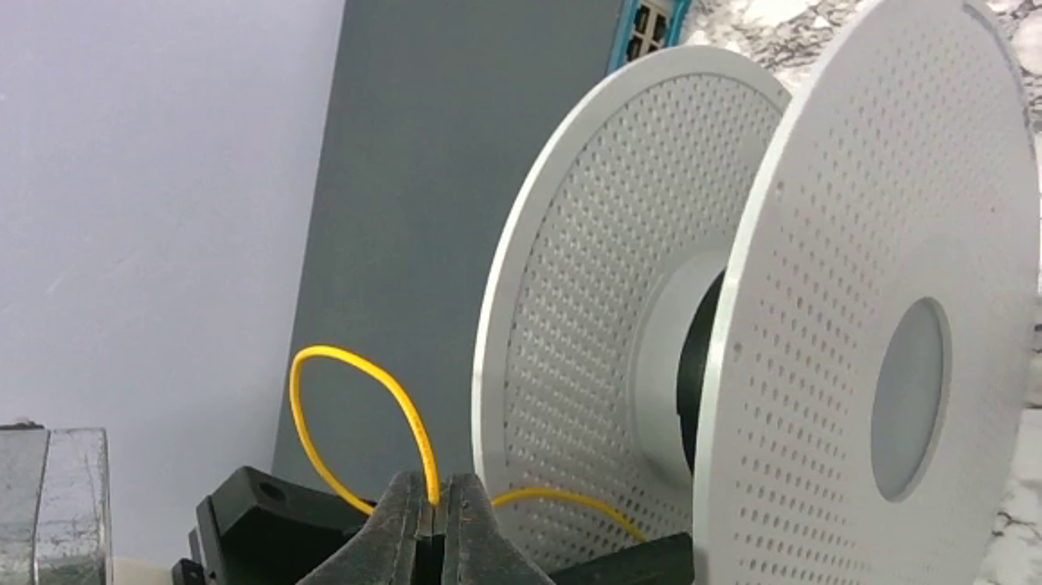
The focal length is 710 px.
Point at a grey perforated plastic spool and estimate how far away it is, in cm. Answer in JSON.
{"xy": [636, 188], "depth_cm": 18.7}
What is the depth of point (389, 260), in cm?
48.5
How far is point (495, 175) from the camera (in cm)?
40.3
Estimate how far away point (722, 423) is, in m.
0.131
